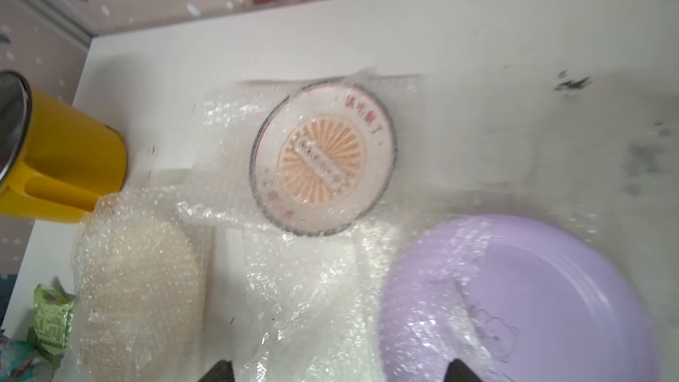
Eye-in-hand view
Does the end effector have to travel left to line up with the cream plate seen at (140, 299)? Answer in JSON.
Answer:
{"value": true}
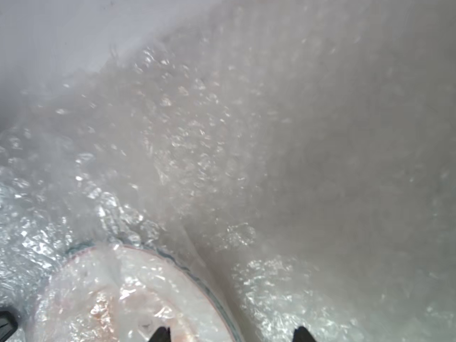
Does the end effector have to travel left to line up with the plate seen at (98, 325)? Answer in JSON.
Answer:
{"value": true}
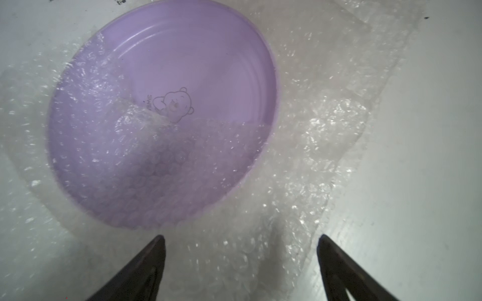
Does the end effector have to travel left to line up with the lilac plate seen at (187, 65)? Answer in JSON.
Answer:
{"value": true}
